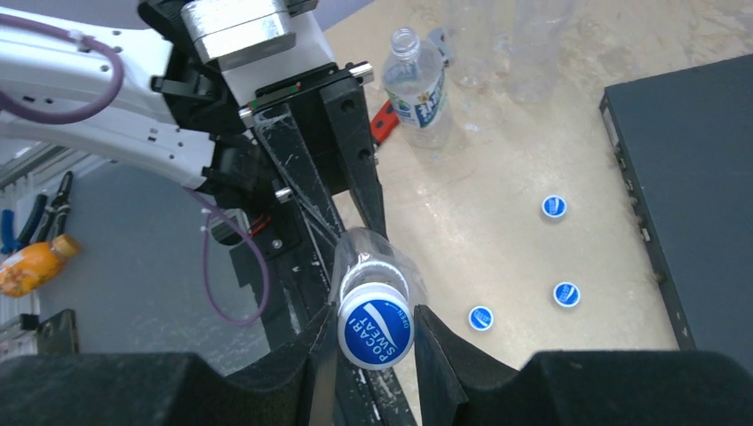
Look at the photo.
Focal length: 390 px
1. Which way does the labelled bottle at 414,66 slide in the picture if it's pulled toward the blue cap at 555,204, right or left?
Right
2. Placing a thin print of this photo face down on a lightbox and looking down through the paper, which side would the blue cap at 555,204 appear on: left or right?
Left
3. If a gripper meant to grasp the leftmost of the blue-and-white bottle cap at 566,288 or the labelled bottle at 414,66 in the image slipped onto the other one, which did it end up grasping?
The blue-and-white bottle cap
